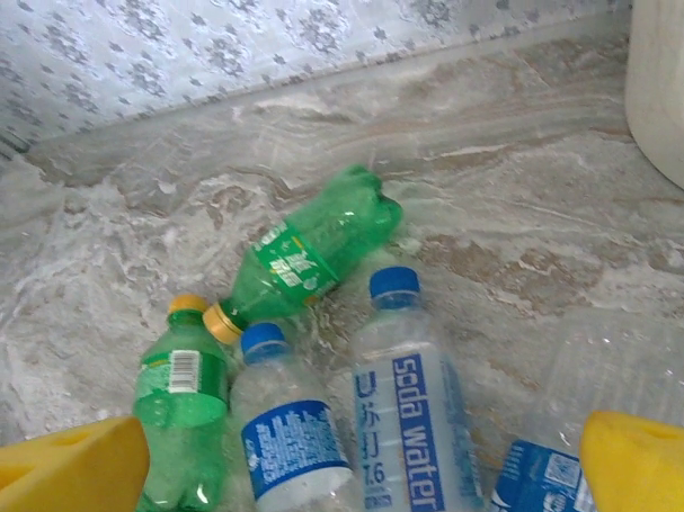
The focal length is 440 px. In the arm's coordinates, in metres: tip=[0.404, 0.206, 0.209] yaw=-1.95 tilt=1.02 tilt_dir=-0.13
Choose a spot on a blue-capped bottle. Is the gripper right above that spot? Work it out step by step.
Blue-capped bottle: at (419, 467)
Going straight down, the gripper lands at: (474, 483)
Error right in the image ≈ -0.022 m
Error up in the image ≈ 0.007 m
Image right, in the arm's axes = (cos(yaw), sin(yaw)) = (cos(-1.95), sin(-1.95)) = (-0.370, -0.929)
Image up, in the arm's axes = (-sin(yaw), cos(yaw)) = (0.929, -0.370)
Move = error right * image right + error up * image up = -0.022 * (-0.370, -0.929) + 0.007 * (0.929, -0.370) = (0.015, 0.018) m
Goal = tip + move = (0.404, 0.206) + (0.015, 0.018) = (0.419, 0.224) m
Length of the move = sqrt(0.015^2 + 0.018^2) = 0.023 m
Lined up (within 0.02 m)? 0.023 >= 0.02, so no
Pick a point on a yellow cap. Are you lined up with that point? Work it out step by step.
Yellow cap: at (216, 321)
Going straight down, the gripper lands at: (474, 483)
Error right in the image ≈ -0.162 m
Error up in the image ≈ 0.110 m
Image right, in the arm's axes = (cos(yaw), sin(yaw)) = (cos(-1.95), sin(-1.95)) = (-0.370, -0.929)
Image up, in the arm's axes = (-sin(yaw), cos(yaw)) = (0.929, -0.370)
Move = error right * image right + error up * image up = -0.162 * (-0.370, -0.929) + 0.110 * (0.929, -0.370) = (0.162, 0.110) m
Goal = tip + move = (0.404, 0.206) + (0.162, 0.110) = (0.566, 0.316) m
Length of the move = sqrt(0.162^2 + 0.110^2) = 0.196 m
Lined up (within 0.02 m)? 0.196 >= 0.02, so no
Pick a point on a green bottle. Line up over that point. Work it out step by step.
Green bottle: at (314, 248)
Going straight down, the gripper lands at: (474, 483)
Error right in the image ≈ -0.082 m
Error up in the image ≈ 0.145 m
Image right, in the arm's axes = (cos(yaw), sin(yaw)) = (cos(-1.95), sin(-1.95)) = (-0.370, -0.929)
Image up, in the arm's axes = (-sin(yaw), cos(yaw)) = (0.929, -0.370)
Move = error right * image right + error up * image up = -0.082 * (-0.370, -0.929) + 0.145 * (0.929, -0.370) = (0.165, 0.023) m
Goal = tip + move = (0.404, 0.206) + (0.165, 0.023) = (0.569, 0.229) m
Length of the move = sqrt(0.165^2 + 0.023^2) = 0.167 m
Lined up already (within 0.02 m)? 0.167 >= 0.02, so no
